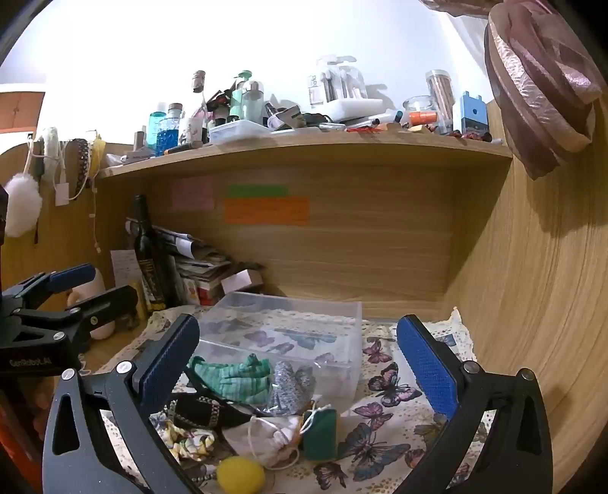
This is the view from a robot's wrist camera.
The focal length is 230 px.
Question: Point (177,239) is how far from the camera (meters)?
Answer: around 0.449 m

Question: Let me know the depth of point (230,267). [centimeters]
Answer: around 54.7 cm

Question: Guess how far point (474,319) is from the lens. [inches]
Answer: around 11.7 in

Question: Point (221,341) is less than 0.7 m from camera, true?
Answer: yes

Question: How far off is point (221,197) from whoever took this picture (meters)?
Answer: around 0.537 m

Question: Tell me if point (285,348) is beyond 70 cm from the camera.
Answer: no

